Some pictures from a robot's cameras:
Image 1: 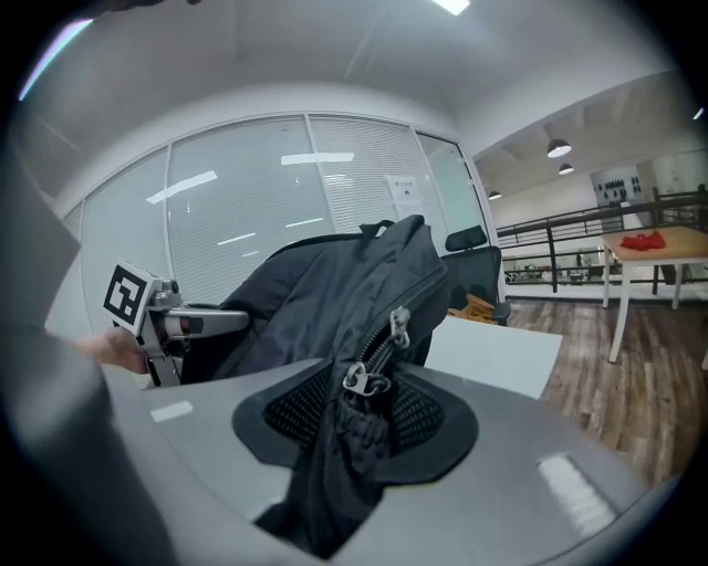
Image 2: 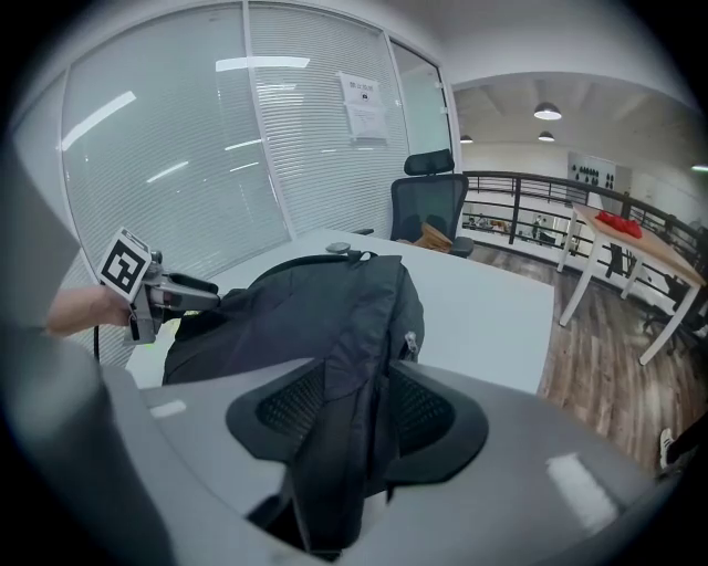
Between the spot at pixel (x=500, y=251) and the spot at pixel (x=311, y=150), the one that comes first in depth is the spot at pixel (x=311, y=150).
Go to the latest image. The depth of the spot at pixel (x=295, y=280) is 0.34 m.
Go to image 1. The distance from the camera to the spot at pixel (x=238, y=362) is 0.16 m.
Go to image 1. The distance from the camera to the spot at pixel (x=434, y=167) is 1.50 m.
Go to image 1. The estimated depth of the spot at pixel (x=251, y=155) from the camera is 0.87 m.
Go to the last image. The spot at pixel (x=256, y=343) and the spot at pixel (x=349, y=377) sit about 0.15 m from each other.
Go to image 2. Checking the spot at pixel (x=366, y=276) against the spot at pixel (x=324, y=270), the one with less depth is the spot at pixel (x=366, y=276).
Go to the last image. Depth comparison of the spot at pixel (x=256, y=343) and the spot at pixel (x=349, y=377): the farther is the spot at pixel (x=256, y=343).
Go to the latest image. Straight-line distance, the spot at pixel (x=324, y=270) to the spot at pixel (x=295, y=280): 0.06 m.
